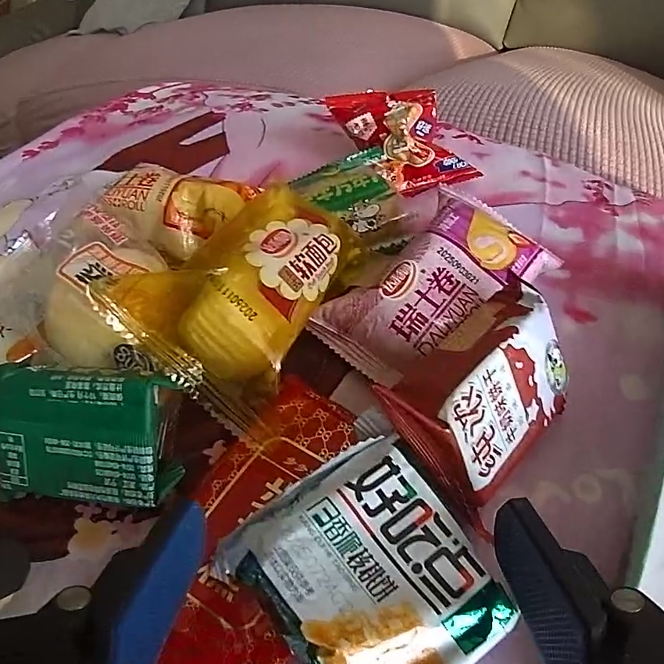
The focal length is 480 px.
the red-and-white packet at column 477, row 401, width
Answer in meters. 0.045
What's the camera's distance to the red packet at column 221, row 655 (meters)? 0.114
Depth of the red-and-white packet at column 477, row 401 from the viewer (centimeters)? 13.1
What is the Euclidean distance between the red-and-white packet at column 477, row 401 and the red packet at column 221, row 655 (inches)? 4.0
